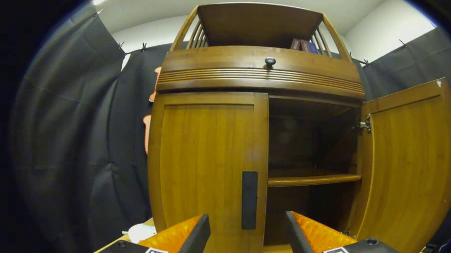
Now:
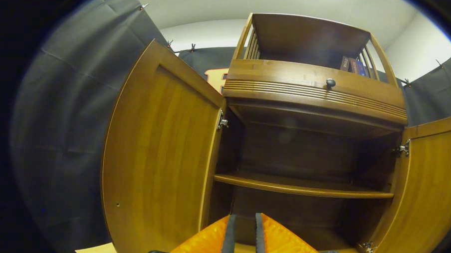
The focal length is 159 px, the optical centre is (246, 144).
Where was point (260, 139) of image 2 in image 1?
hidden
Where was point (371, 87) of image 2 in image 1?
[320, 63]
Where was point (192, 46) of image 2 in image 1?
[143, 45]
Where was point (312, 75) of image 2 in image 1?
[251, 56]
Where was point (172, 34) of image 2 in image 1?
[124, 36]
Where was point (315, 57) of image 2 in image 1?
[263, 41]
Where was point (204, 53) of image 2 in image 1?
[155, 51]
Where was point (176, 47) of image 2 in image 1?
[128, 48]
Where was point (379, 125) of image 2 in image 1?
[333, 101]
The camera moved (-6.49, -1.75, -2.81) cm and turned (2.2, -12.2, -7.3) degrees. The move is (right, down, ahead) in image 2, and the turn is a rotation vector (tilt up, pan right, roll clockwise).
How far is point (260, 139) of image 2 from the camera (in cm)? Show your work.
Match in image 1: hidden, so can't triangulate
Depth by eye ≈ 74.2 cm
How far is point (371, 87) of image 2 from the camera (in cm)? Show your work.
Match in image 1: (320, 63)
Lens distortion: too large to triangulate
Depth by eye ≈ 33.9 cm
